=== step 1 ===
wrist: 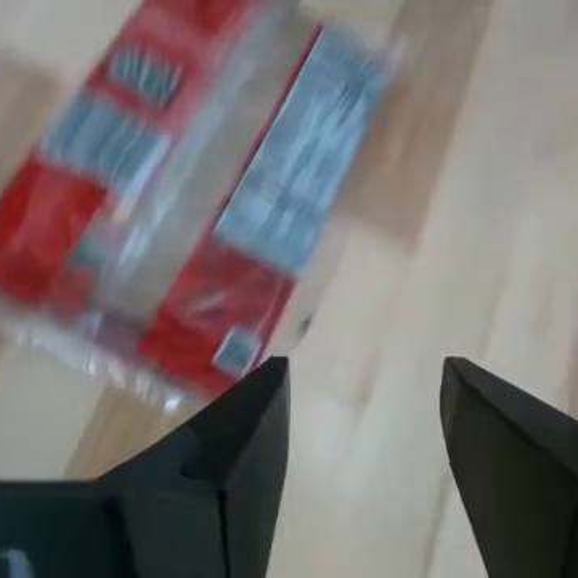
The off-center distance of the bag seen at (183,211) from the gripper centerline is 58 millimeters to the left.
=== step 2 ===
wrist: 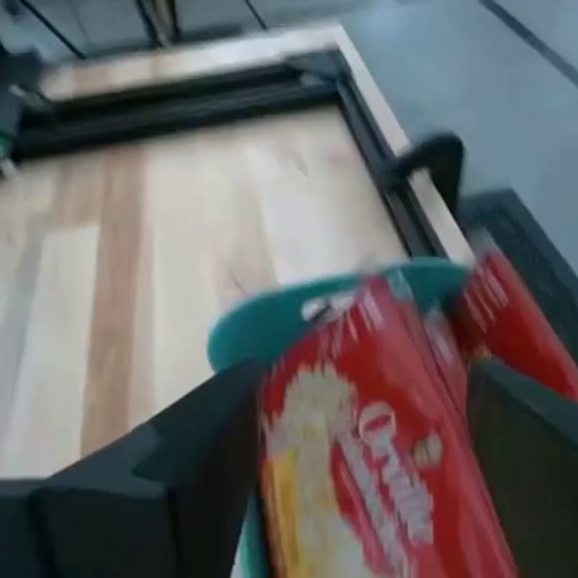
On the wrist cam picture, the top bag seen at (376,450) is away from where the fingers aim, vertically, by 74 millimeters down.
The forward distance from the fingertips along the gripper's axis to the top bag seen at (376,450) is 73 millimeters.
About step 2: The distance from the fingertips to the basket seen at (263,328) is 152 millimeters.
